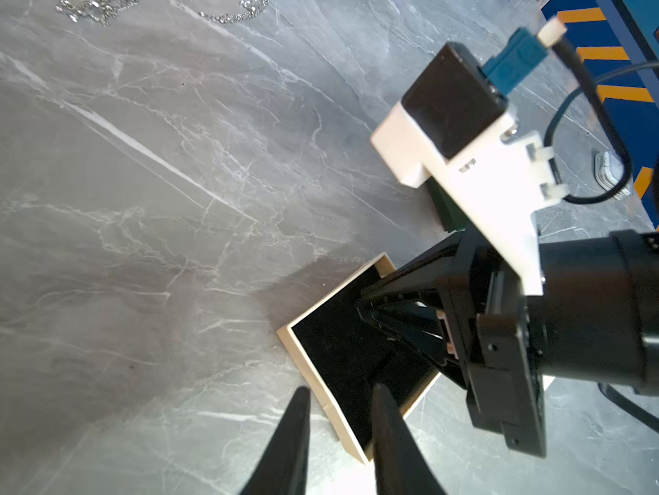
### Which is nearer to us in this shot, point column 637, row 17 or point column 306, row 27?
Point column 306, row 27.

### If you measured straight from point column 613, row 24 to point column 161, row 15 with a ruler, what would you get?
71.2 centimeters.

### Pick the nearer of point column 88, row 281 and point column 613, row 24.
Point column 88, row 281.

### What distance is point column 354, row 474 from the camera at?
18.1 centimeters.

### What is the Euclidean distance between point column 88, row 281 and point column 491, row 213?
20.7 centimeters.

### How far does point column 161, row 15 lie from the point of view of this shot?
22.0 centimeters.

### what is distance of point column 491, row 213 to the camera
10.5 centimeters.

